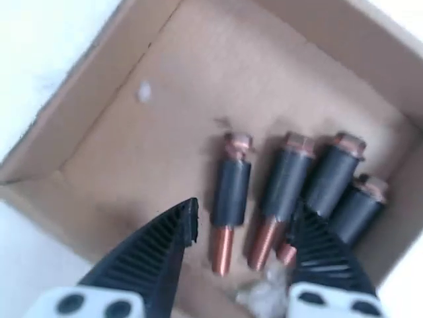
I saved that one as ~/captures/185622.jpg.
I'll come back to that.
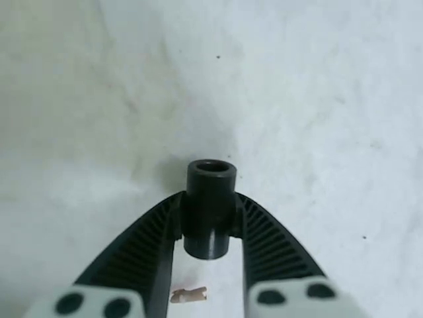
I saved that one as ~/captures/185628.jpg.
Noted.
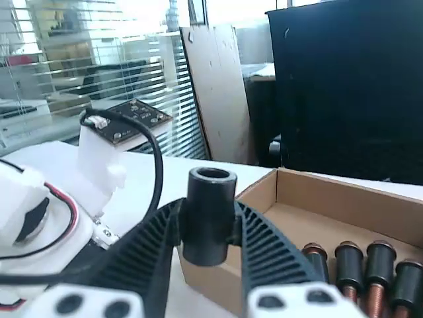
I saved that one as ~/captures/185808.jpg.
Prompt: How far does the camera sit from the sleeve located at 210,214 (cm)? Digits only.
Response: 12

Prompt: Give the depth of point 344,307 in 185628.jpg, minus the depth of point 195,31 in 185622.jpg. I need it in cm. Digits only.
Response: -10

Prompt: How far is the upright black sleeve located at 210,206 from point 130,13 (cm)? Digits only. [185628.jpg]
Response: 8

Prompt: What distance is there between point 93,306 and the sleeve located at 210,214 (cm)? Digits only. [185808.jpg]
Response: 6

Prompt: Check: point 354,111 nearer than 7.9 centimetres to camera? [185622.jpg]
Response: No

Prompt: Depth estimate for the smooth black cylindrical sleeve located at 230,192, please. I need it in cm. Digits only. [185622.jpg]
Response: 16

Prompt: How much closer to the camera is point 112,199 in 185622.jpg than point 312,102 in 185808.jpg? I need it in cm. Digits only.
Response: 51

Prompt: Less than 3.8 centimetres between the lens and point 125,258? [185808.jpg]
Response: No

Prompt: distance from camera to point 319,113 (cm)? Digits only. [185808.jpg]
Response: 69

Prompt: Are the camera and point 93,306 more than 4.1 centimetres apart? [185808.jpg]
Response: Yes

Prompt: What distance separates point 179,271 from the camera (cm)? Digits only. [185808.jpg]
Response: 29

